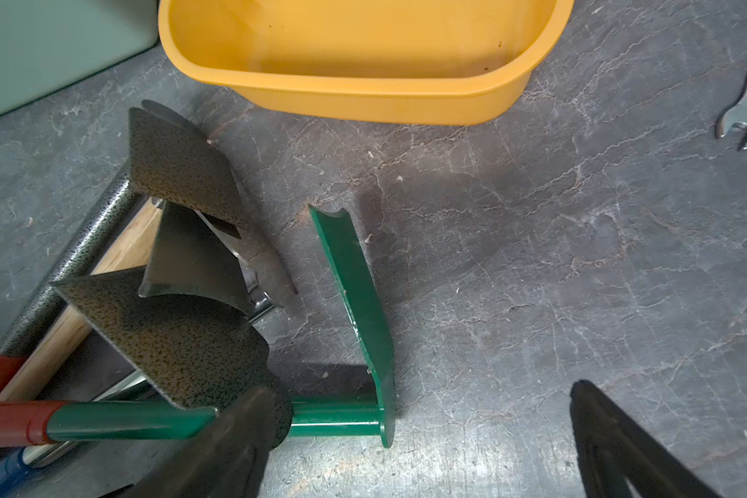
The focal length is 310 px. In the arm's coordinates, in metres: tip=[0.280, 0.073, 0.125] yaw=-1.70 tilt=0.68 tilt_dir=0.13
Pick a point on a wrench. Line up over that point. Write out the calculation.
Wrench: at (743, 116)
Spot straight below the gripper: (456, 350)
Error right in the picture ≈ 0.176 m
Error up in the picture ≈ 0.133 m
Picture right, in the arm's axes = (cos(yaw), sin(yaw)) = (cos(-1.70), sin(-1.70)) = (-0.129, -0.992)
Picture up, in the arm's axes = (-sin(yaw), cos(yaw)) = (0.992, -0.129)
Move = error right * picture right + error up * picture up = 0.176 * (-0.129, -0.992) + 0.133 * (0.992, -0.129) = (0.109, -0.192) m
Target = tip + move = (0.280, 0.073) + (0.109, -0.192) = (0.389, -0.119) m
Length of the move = sqrt(0.109^2 + (-0.192)^2) = 0.221 m
Already lined up (within 0.02 m)? 0.221 >= 0.02, so no
